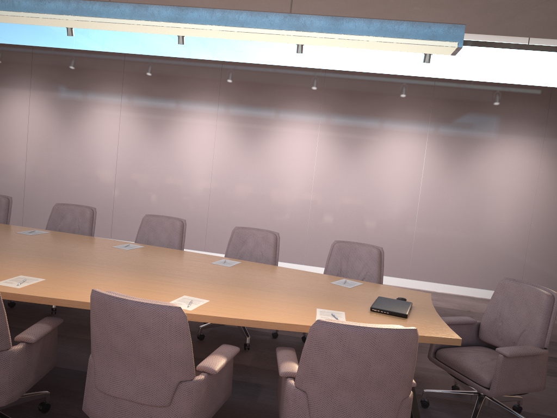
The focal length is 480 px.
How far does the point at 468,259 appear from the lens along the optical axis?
22.8 feet

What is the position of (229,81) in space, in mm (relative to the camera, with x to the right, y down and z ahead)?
(-732, -1917, 7250)

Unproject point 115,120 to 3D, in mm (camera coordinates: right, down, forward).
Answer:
(-2561, -1394, 7559)

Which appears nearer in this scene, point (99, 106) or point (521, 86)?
point (521, 86)

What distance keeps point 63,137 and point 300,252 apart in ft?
13.8

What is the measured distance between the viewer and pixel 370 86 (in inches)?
274

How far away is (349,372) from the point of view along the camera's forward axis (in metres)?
2.09

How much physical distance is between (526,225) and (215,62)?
5.08 m

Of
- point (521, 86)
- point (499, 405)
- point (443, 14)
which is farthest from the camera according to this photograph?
point (521, 86)

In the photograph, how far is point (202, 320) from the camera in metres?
2.58

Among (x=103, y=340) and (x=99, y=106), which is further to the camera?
(x=99, y=106)

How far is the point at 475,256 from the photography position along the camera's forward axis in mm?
6924

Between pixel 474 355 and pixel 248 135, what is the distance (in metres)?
4.85

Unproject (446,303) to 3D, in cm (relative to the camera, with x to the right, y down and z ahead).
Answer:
(223, 126, 639)

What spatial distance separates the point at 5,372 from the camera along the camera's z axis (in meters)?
2.26

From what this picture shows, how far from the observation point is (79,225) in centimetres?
489

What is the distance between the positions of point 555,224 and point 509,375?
4.58m

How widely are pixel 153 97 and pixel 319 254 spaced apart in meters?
3.51

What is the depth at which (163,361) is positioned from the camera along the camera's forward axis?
209 cm

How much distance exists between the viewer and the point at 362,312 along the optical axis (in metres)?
2.93

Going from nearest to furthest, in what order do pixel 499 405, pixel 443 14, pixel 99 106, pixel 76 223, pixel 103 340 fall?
pixel 103 340
pixel 499 405
pixel 443 14
pixel 76 223
pixel 99 106

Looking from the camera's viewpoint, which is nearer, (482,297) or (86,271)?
(86,271)

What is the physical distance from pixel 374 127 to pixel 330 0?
2.90m
